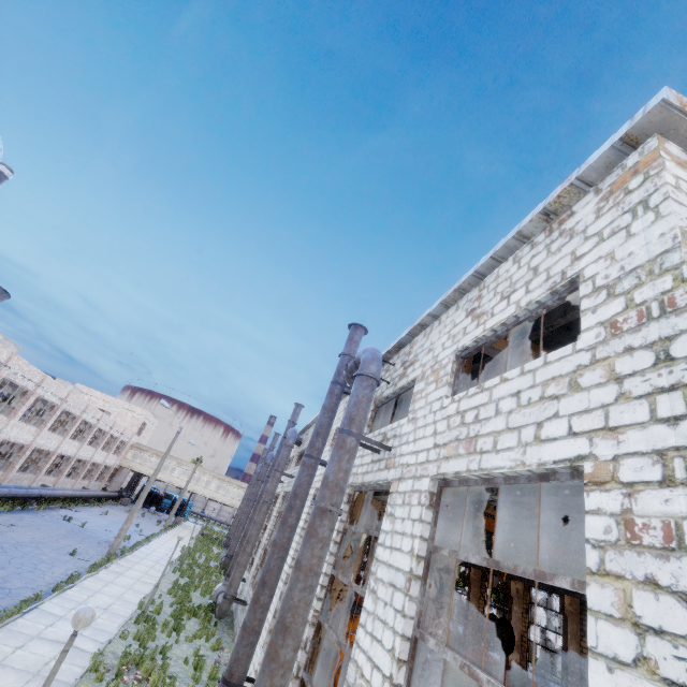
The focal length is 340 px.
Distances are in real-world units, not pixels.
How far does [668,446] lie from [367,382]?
623cm

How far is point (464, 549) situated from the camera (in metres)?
6.17

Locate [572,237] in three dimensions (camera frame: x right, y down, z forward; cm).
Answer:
(333, -154, 499)

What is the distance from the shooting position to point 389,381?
10469 mm

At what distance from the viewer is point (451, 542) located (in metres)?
6.15

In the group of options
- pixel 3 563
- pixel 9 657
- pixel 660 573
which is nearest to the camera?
pixel 660 573

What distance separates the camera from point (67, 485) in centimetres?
3681

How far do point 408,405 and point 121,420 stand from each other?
50.4m

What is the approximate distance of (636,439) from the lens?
9.78 feet

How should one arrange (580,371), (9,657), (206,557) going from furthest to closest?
(206,557)
(9,657)
(580,371)

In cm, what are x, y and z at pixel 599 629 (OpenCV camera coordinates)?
(197, 220, 264)

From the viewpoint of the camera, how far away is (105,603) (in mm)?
15148

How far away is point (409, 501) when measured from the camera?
20.4 ft

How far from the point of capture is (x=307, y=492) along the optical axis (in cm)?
1103

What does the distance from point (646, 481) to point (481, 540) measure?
32.2m

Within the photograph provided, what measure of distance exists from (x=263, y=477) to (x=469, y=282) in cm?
2979

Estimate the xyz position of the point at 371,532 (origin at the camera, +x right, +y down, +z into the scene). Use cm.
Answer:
(62, 414, 750)

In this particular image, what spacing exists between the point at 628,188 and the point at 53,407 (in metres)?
38.1

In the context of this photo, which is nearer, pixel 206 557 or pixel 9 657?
pixel 9 657

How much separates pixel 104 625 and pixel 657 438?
740 inches

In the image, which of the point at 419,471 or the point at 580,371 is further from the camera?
the point at 419,471

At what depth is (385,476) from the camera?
25.3 ft

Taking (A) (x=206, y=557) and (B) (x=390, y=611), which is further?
(A) (x=206, y=557)
